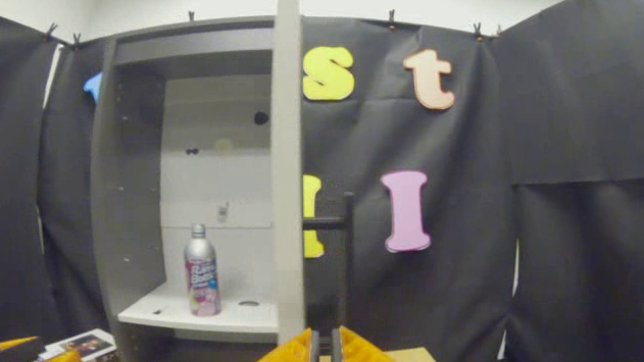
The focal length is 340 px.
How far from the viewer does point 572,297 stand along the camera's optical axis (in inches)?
31.52

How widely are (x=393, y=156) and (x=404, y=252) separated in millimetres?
380

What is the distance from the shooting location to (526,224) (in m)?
1.050

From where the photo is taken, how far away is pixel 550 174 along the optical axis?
932 mm

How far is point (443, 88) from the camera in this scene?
1155mm

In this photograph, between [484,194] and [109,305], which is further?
[484,194]

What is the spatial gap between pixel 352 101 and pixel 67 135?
112.6 cm

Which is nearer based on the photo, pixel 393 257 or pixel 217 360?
pixel 217 360

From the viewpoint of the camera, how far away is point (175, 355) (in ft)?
2.257

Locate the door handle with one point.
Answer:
(344, 277)

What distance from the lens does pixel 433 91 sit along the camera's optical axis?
1149 millimetres

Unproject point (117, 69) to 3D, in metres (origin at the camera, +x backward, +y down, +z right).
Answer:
(-0.563, -0.277, -0.429)

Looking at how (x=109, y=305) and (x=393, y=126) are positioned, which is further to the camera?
(x=393, y=126)

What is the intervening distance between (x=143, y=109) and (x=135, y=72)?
108mm

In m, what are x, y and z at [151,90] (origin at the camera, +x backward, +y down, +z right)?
(-0.729, -0.269, -0.430)

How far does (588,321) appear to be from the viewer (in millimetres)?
710

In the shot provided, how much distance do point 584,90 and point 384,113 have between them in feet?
2.359

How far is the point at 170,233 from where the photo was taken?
790 mm
